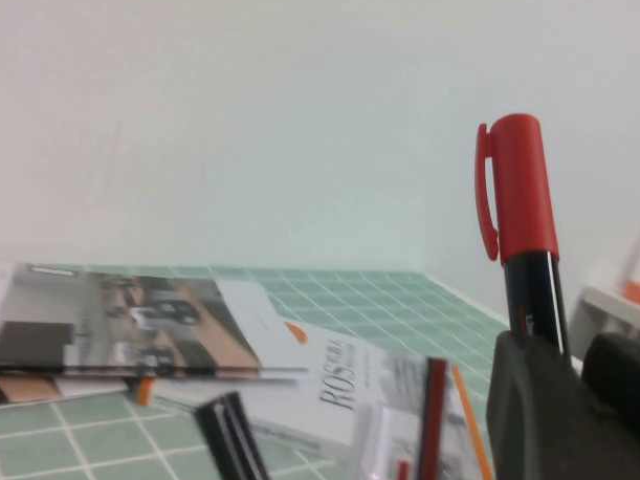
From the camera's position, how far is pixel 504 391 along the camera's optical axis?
106 millimetres

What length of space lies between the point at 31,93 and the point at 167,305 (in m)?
0.240

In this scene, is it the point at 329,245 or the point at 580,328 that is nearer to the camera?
the point at 329,245

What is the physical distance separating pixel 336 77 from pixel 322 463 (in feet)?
1.551

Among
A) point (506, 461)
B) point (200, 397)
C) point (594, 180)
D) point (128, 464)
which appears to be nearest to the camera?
point (506, 461)

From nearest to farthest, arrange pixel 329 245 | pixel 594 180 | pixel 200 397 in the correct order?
1. pixel 200 397
2. pixel 329 245
3. pixel 594 180

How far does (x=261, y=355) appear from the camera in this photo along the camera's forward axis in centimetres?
53.1

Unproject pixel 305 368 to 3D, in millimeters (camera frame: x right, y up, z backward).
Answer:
(-12, -108, -533)

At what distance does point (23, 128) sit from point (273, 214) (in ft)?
0.981

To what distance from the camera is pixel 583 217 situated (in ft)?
3.725

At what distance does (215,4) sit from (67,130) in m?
0.197

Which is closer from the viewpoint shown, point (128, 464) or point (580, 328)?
point (128, 464)

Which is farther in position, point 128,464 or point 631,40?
point 631,40

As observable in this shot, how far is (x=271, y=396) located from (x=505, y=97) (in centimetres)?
61.3

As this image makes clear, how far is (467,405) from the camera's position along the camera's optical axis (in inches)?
22.18

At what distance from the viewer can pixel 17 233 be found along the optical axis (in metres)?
0.648

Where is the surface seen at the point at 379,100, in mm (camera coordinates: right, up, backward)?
(76, 177, -807)

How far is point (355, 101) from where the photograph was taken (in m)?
0.789

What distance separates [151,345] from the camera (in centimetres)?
50.0

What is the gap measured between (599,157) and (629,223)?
19.7 cm

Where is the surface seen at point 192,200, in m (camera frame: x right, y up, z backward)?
(-0.147, 0.045, -0.730)

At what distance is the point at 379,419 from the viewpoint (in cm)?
50.6

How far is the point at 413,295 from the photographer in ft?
2.830
